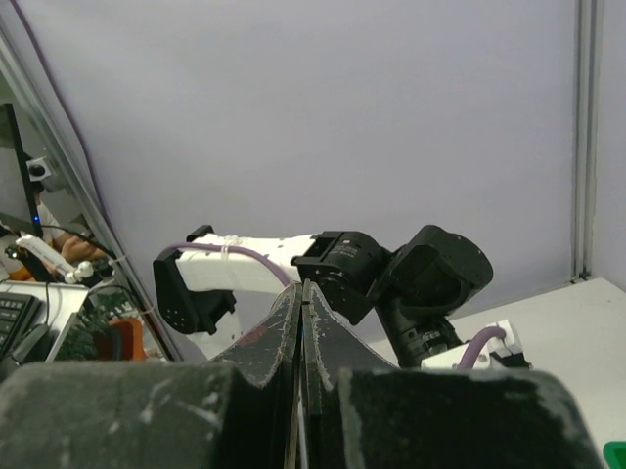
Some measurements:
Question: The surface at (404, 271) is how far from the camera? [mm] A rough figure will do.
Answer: 341

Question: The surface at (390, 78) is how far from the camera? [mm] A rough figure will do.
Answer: 719

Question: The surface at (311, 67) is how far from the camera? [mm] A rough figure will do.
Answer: 696

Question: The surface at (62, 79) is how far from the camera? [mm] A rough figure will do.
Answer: 666

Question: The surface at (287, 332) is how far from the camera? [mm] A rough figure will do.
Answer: 93

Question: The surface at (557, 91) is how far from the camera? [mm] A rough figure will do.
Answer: 759

